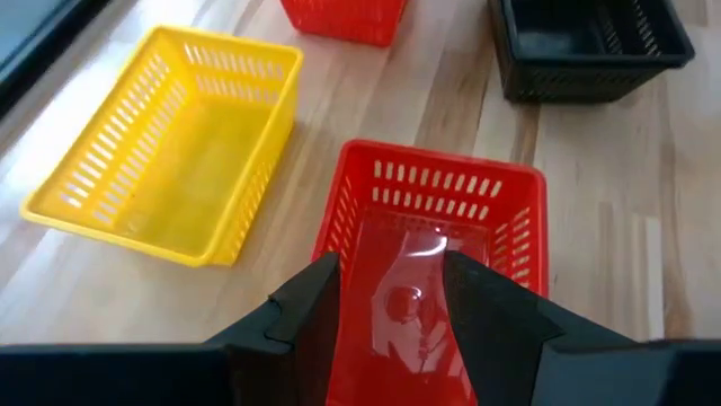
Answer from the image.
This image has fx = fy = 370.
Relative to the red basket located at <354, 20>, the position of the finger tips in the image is lower.
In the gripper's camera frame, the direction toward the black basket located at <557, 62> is up.
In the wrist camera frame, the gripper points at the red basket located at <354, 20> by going up.
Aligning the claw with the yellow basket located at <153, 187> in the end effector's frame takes 165 mm left and 23 mm down.
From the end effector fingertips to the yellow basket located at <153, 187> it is 229 mm.
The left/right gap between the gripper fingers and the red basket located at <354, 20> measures 19 mm left.
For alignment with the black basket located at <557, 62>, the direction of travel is right.
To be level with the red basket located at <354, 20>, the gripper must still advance 244 mm.
